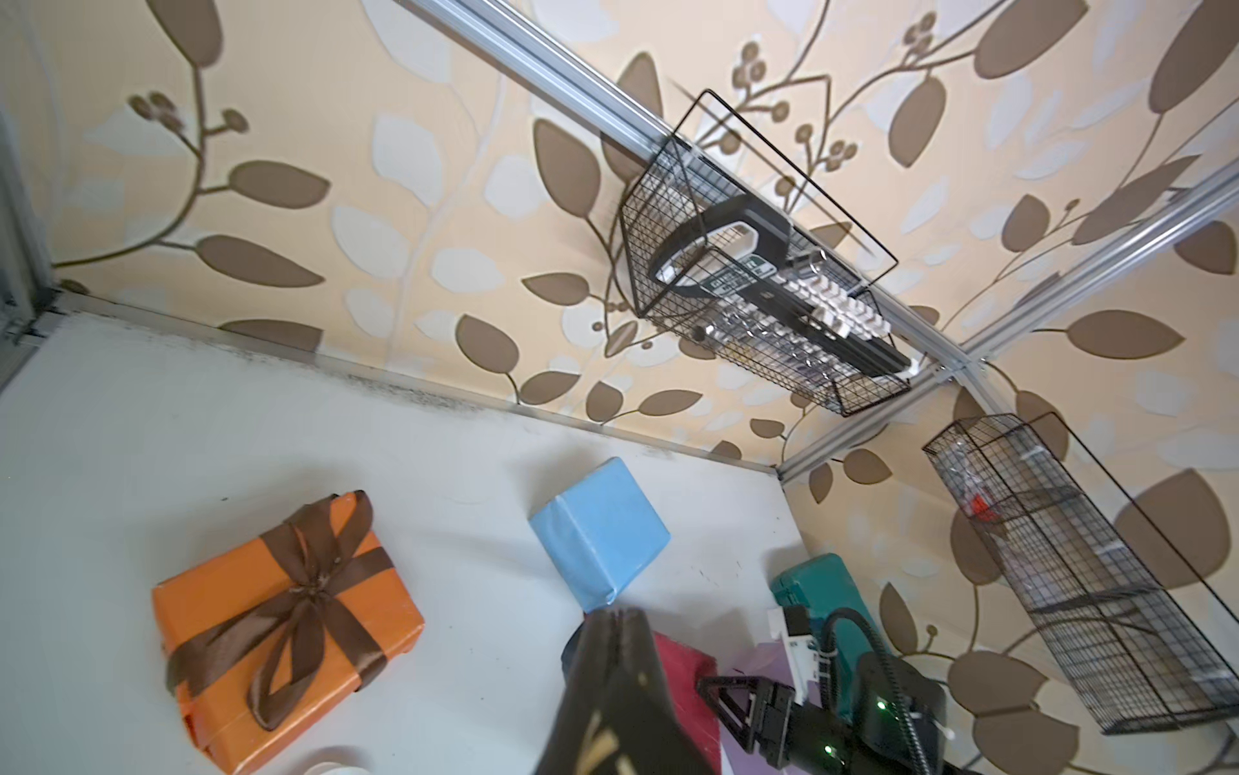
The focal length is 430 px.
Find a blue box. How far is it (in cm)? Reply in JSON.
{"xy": [600, 528], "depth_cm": 53.7}
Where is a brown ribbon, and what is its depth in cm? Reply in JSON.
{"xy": [324, 569], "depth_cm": 35.4}
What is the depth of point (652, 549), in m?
0.565
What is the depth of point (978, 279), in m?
0.668
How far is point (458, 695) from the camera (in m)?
0.426
